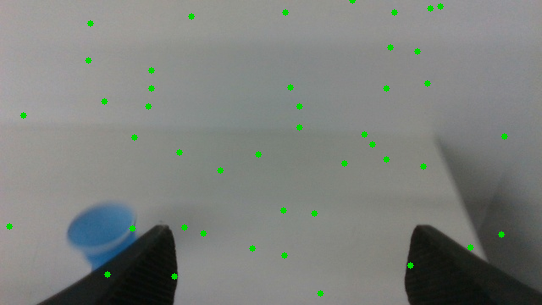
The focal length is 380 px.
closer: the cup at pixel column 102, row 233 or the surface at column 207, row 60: cup at pixel column 102, row 233
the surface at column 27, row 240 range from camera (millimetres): 502
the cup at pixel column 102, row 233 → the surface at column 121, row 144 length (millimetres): 288
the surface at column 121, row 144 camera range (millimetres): 689
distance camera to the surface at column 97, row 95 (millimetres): 685
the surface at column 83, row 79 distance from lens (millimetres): 667
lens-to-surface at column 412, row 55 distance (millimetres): 598
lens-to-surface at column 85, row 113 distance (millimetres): 713
